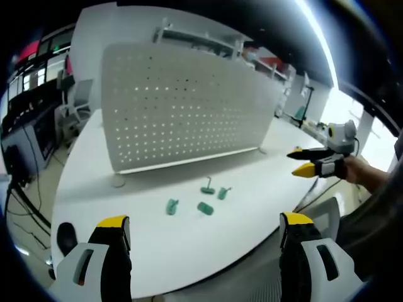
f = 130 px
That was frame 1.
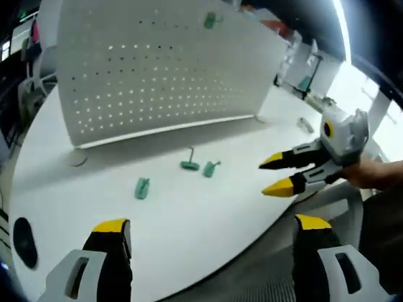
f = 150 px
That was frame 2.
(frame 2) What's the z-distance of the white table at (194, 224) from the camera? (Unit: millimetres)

249

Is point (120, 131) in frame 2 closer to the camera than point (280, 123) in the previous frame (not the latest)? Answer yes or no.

Yes

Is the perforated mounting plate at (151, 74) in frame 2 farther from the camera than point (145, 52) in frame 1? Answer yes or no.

Yes

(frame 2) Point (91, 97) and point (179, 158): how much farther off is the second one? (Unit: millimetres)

121

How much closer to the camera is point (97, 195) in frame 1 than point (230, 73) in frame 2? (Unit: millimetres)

133

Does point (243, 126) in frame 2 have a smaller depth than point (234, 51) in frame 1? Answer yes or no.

Yes

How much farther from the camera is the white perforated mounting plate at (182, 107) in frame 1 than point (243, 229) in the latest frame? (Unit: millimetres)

100

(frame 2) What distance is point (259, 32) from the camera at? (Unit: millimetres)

338

